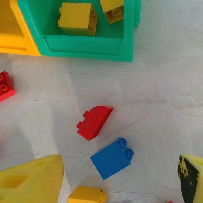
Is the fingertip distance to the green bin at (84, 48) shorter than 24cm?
Yes.
